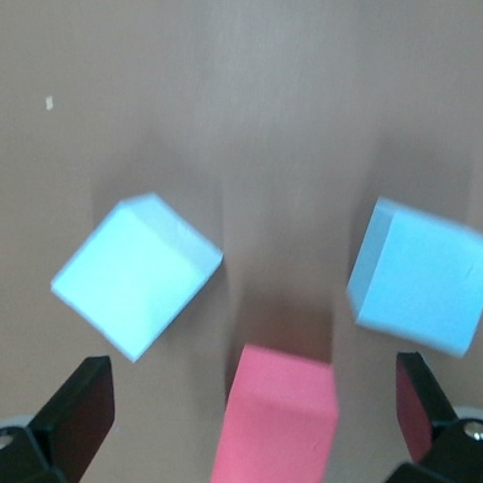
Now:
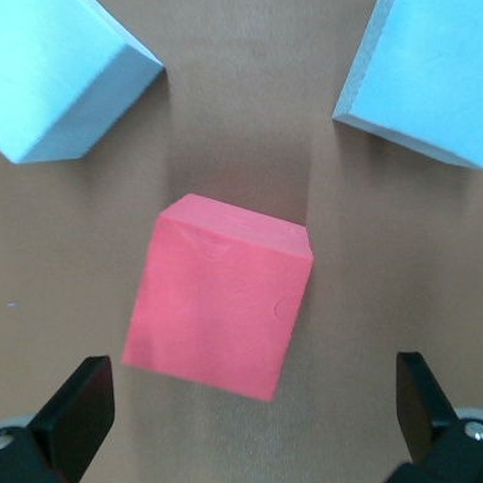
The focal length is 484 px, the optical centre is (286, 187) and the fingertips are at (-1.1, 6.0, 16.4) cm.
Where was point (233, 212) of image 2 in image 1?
[278, 364]
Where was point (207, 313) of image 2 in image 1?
[266, 455]
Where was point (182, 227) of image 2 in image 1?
[248, 397]
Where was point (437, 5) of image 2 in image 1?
[416, 243]
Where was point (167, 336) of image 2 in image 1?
[240, 473]
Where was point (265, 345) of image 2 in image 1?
[308, 475]
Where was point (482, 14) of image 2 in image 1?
[447, 247]
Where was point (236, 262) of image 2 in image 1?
[285, 419]
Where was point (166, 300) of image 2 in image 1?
[238, 449]
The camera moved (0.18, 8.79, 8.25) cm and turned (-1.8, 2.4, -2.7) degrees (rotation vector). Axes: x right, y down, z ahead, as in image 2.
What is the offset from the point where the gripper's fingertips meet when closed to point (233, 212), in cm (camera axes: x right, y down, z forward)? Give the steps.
Same point in image 1: (278, 364)
Lens distortion: small
Corrected for the turn = (278, 364) rotated by (1.8, -2.4, 2.7) degrees = (250, 346)
Shift in y = 346 - 212 = 134 px
Pixels from centre = 346 - 187 = 159 px
Depth = (focal length * move down - pixels from centre * move ahead) / shift = (484 * 8.79 - 159 * 8.25) / 134 = (4254.36 - 1311.75) / 134 = 2942.61 / 134 = 22.0 cm
Right of the camera = (x - centre x) * depth / focal length = (233 - 286) * 22.0 / 484 = -2.4 cm
Down from the camera = (y - centre y) * depth / focal length = (212 - 187) * 22.0 / 484 = 1.1 cm
From the fingertips = (right, down, depth) - fingertips = (-2.4, 1.1, 22.0) - (-1.1, 6.0, 16.4) = (-1.3, -4.9, 5.6) cm
Between the fingers? no
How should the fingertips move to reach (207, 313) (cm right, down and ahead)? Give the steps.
Same point in image 1: (266, 455)
Lens distortion: small
Corrected for the turn = (266, 455) rotated by (1.8, -2.4, 2.7) degrees = (234, 435)
Shift in y = 435 - 313 = 122 px
Pixels from centre = 435 - 187 = 248 px
Depth = (focal length * move down - pixels from centre * move ahead) / shift = (484 * 8.79 - 248 * 8.25) / 122 = (4254.36 - 2046) / 122 = 2208.36 / 122 = 18.1 cm
Right of the camera = (x - centre x) * depth / focal length = (207 - 286) * 18.1 / 484 = -3.0 cm
Down from the camera = (y - centre y) * depth / focal length = (313 - 187) * 18.1 / 484 = 4.7 cm
From the fingertips = (right, down, depth) - fingertips = (-3.0, 4.7, 18.1) - (-1.1, 6.0, 16.4) = (-1.9, -1.3, 1.7) cm
Between the fingers? no
